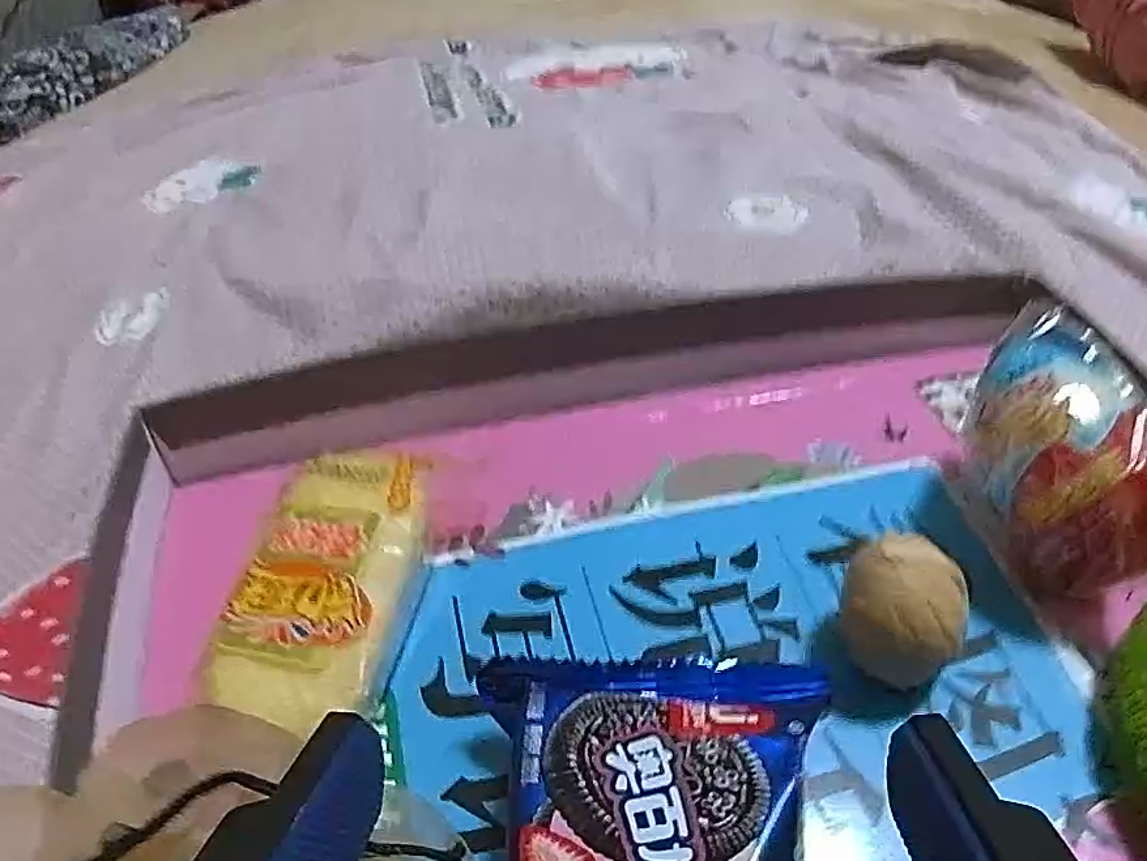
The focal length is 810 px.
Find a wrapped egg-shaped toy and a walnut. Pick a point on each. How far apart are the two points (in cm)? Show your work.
Wrapped egg-shaped toy: pixel (1069, 459), depth ≈ 17.0 cm
Walnut: pixel (905, 612), depth ≈ 16.1 cm
Offset in the image plane ≈ 5.6 cm
Depth offset = 17.0 - 16.1 = 0.9 cm
Straight-line distance = √(offset in the image plane² + depth offset²) = √(5.6² + 0.9²) = 5.7 cm
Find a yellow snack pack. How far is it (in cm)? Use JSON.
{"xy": [318, 589], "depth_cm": 16.1}
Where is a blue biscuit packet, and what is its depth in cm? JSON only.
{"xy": [670, 838], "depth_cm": 12.7}
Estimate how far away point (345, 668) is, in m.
0.151
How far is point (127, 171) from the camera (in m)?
0.403
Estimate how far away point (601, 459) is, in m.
0.229
